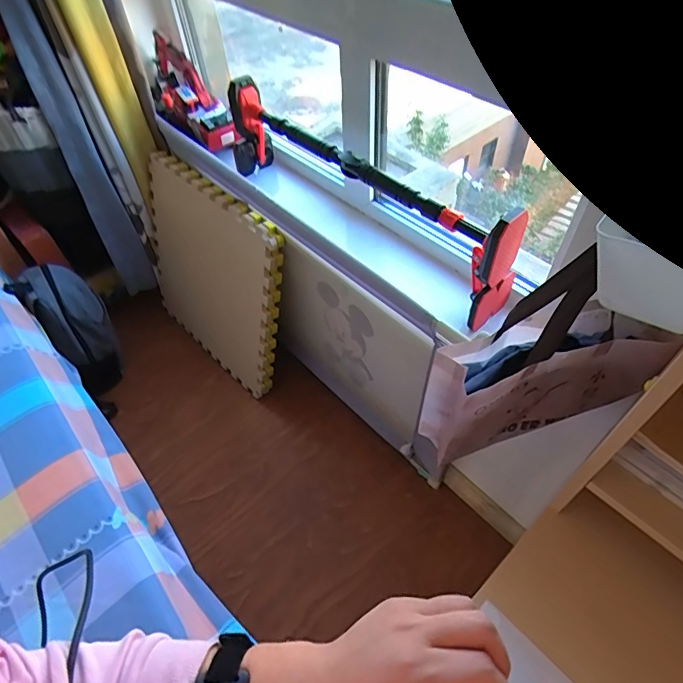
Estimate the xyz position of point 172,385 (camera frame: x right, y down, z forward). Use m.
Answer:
(-0.594, 0.154, 1.649)

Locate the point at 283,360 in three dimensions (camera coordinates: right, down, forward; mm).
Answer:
(-186, 60, 1505)

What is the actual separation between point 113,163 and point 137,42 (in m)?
0.345

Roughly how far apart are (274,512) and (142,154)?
116.2cm

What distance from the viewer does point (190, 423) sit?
1.547 meters

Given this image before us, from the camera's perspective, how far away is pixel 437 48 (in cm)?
95.6

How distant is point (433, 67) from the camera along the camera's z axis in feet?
3.250

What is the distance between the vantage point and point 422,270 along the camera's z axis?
1.123 metres

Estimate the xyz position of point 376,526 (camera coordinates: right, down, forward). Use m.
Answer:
(0.103, 0.543, 1.382)

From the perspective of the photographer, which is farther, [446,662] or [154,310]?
[154,310]

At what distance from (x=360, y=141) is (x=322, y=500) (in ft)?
3.091

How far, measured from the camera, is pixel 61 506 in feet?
2.799

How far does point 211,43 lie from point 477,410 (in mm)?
1502

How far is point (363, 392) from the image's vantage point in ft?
4.366

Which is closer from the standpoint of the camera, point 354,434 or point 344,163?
point 344,163

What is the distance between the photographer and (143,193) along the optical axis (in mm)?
1532

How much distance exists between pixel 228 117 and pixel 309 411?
35.49 inches

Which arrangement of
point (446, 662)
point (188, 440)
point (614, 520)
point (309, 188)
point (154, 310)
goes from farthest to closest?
point (154, 310), point (188, 440), point (309, 188), point (614, 520), point (446, 662)

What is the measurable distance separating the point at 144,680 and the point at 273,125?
3.724ft

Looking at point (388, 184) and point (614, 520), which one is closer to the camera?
point (614, 520)

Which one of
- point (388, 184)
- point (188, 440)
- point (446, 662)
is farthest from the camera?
point (188, 440)

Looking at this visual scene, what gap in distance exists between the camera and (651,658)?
562 millimetres

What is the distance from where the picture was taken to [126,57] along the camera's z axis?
134.4 cm
